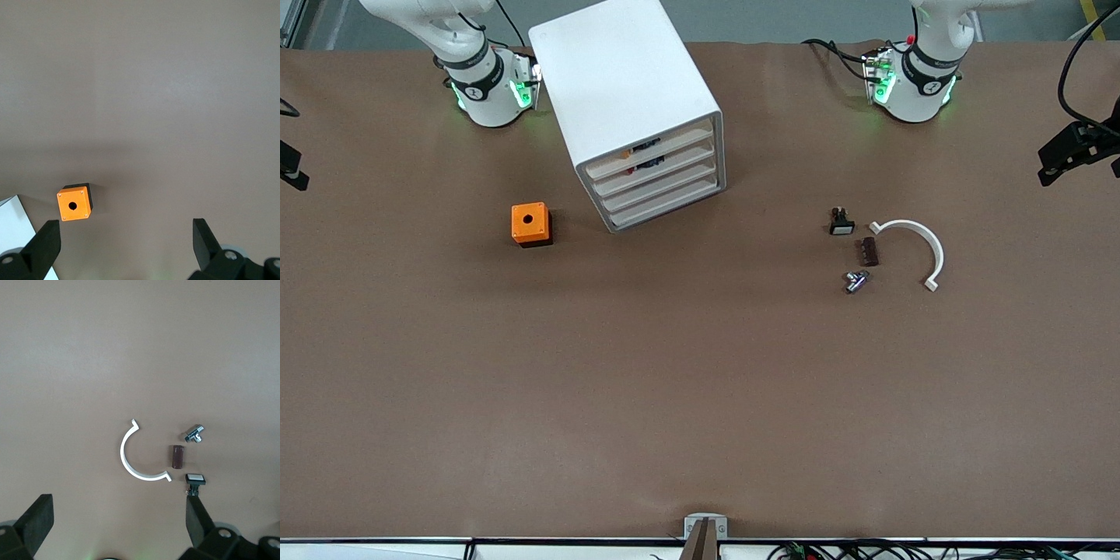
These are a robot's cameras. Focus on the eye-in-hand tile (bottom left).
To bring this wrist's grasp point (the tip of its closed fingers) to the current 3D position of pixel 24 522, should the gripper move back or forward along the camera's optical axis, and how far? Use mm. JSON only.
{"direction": "back", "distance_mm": 50}

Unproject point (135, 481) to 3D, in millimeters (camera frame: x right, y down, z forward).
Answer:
(-13, 178, 658)

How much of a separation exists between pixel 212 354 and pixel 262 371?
141 millimetres

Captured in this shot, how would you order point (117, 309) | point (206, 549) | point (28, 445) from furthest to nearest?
1. point (28, 445)
2. point (117, 309)
3. point (206, 549)

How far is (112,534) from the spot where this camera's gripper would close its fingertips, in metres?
0.602

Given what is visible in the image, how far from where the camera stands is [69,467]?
658 millimetres

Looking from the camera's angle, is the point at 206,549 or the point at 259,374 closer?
the point at 206,549

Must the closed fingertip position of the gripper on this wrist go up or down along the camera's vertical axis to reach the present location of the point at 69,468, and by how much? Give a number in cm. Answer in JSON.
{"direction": "down", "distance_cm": 7.8}

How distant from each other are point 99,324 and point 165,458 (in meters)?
0.406

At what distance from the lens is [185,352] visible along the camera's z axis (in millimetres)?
600

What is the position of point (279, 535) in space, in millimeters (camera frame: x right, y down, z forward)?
(412, 342, 670)

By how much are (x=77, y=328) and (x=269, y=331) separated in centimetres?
49.7

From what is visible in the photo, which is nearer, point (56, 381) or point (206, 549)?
point (206, 549)

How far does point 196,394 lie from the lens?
2.021 ft

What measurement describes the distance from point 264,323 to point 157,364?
0.942 feet

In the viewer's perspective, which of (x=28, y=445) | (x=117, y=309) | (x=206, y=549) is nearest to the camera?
(x=206, y=549)

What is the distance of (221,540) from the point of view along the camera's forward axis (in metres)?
0.100

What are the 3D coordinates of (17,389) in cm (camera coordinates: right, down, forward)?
(-34.8, -8.8, 62.7)

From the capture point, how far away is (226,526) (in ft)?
2.201

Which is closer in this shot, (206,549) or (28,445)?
(206,549)

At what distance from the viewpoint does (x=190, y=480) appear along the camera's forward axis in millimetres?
624

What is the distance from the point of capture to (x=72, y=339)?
60.3 centimetres

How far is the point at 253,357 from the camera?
23.52 inches

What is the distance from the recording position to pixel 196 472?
2.128 feet

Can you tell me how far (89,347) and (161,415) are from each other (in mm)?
267

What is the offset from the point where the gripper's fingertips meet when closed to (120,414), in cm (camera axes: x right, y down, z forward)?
(-4.2, -7.9, 46.7)

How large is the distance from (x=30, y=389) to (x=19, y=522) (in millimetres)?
586
